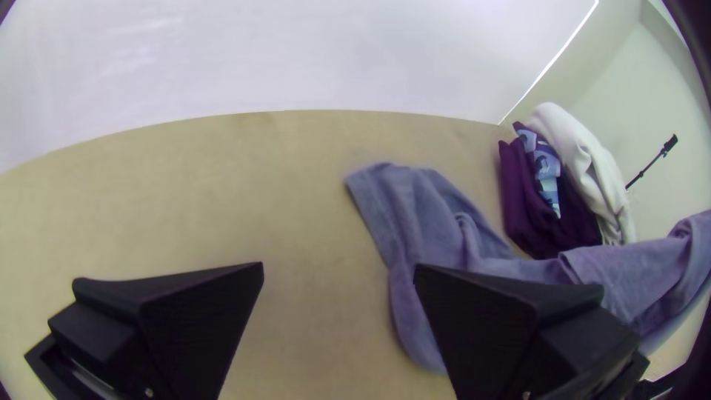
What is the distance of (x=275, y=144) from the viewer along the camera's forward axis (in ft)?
0.692

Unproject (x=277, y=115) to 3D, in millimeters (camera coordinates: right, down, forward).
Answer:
(-58, -86, 230)

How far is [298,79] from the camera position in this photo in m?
0.342

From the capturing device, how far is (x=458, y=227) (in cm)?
20.5

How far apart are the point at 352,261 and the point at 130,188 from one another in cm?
17.3

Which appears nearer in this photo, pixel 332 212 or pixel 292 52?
pixel 332 212

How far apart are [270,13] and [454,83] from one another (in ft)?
1.451

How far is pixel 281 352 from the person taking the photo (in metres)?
0.129

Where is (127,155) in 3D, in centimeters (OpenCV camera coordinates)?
(-16.9, -4.0, 15.0)

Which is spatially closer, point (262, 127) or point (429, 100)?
point (262, 127)

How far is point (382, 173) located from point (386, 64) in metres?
0.272

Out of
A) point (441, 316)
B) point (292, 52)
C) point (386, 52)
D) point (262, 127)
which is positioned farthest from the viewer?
point (386, 52)

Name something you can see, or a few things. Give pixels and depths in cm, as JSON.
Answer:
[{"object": "shirt", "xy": [422, 215], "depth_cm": 20.5}]

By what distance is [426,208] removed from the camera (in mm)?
207

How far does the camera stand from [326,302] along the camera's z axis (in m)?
0.156

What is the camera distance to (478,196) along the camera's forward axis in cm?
28.5

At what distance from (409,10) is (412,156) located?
0.246 m

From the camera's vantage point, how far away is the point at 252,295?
96mm
